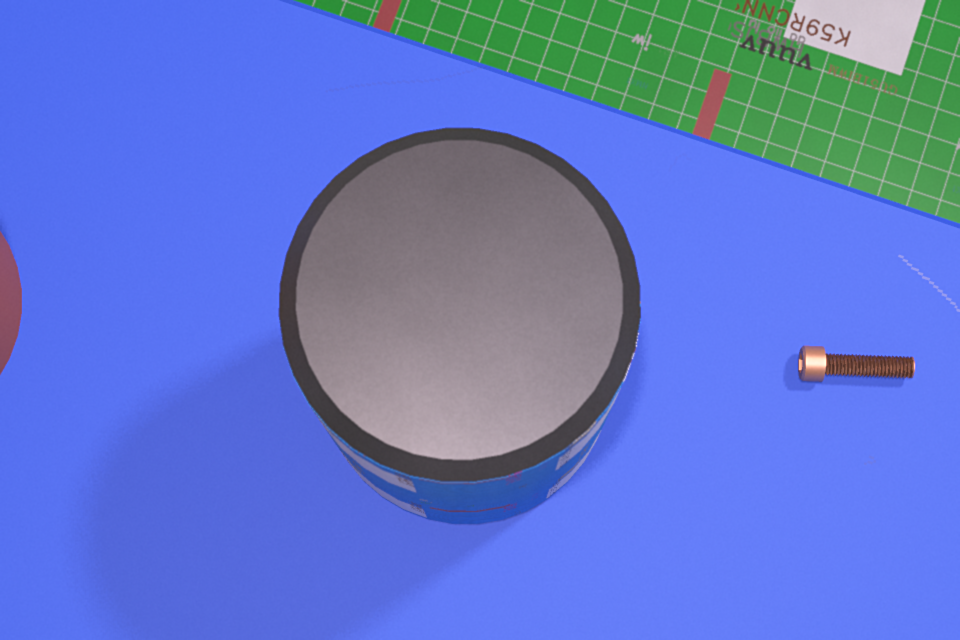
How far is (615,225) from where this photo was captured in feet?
1.166

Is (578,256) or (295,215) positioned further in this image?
(295,215)

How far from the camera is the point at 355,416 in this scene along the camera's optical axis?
345 millimetres

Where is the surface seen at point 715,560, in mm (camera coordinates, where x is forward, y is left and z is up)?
(449, -61, -62)

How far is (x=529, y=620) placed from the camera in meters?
0.446

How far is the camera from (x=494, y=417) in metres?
0.345

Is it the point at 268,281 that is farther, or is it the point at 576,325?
the point at 268,281

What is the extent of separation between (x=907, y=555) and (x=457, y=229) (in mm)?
169

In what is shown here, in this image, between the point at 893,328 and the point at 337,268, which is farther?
the point at 893,328

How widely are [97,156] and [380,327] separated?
0.508 ft

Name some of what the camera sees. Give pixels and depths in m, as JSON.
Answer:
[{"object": "can", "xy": [461, 320], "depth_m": 0.349}]

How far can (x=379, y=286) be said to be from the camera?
35.1cm

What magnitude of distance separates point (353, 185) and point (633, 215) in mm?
131

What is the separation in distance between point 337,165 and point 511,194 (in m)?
0.125

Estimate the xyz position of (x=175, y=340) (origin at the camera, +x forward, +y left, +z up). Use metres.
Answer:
(0.461, 0.081, -0.005)

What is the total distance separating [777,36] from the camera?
4.162 ft

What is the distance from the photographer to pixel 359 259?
0.352 metres

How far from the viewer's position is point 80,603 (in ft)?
1.467
